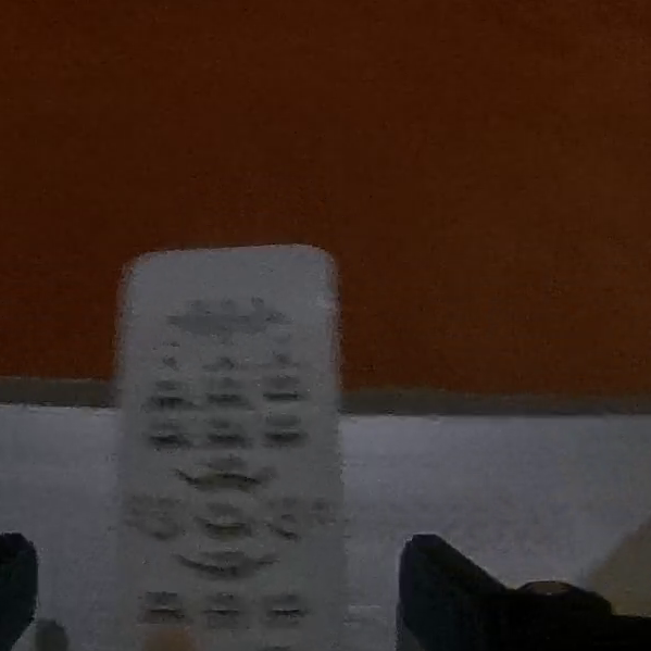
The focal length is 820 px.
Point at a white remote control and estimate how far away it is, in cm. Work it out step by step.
Location: (229, 384)
Endpoints: (120, 512), (340, 504)
Size in the image = √((340 - 120)² + (512 - 504)²) = 220 px
Physical size ≈ 4.4 cm
Distance from the camera = focal length × physical size / size in the image = 820 × 4.4 / 220 = 16.4 cm
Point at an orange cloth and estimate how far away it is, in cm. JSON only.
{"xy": [622, 99], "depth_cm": 25.0}
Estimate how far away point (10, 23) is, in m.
0.294
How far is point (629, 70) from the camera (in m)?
0.255
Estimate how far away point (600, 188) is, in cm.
23.7
